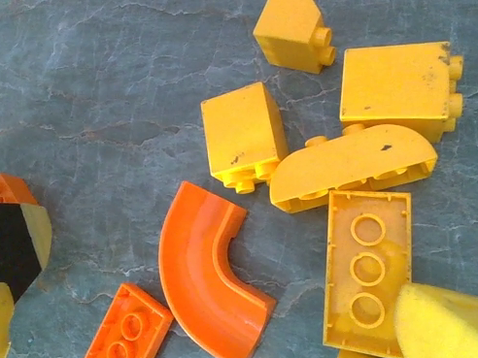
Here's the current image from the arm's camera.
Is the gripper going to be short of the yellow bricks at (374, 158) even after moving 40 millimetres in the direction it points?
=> Yes.
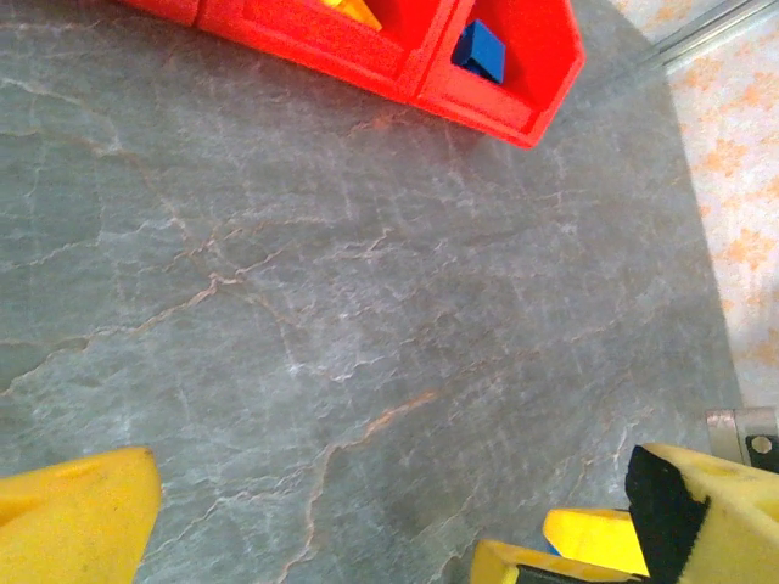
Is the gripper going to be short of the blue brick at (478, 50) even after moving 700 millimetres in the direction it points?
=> No.
